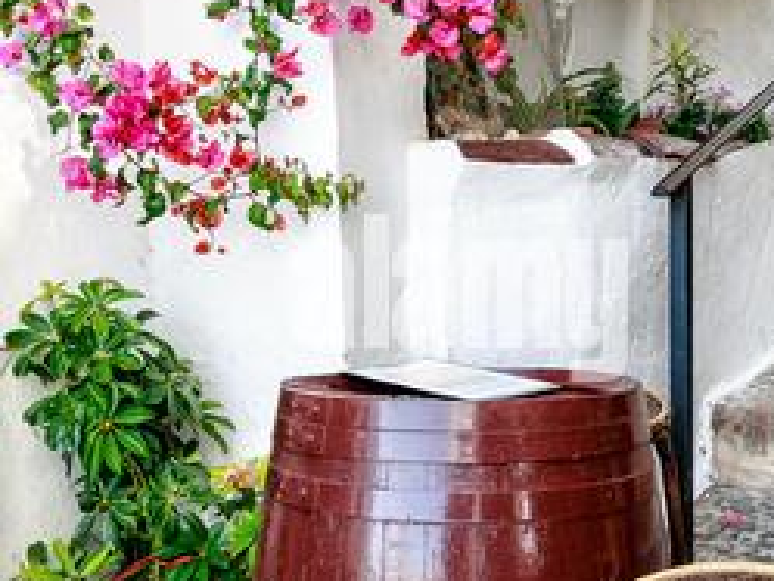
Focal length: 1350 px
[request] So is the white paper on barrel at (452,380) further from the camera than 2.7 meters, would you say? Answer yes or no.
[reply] No.
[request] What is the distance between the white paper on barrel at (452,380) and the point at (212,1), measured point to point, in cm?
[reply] 115.5 centimeters.
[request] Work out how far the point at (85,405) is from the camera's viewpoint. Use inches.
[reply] 101.5 inches.
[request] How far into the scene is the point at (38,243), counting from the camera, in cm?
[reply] 274.7 centimeters.
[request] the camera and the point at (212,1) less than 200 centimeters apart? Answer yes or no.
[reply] No.
